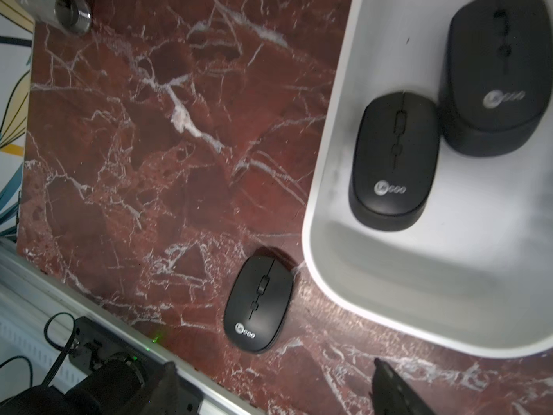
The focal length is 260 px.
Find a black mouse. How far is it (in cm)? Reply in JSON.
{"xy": [263, 287], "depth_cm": 24.3}
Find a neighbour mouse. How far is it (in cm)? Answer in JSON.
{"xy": [497, 82], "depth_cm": 16.6}
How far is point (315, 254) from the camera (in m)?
0.193
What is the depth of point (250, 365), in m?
0.288
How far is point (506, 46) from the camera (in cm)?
16.6
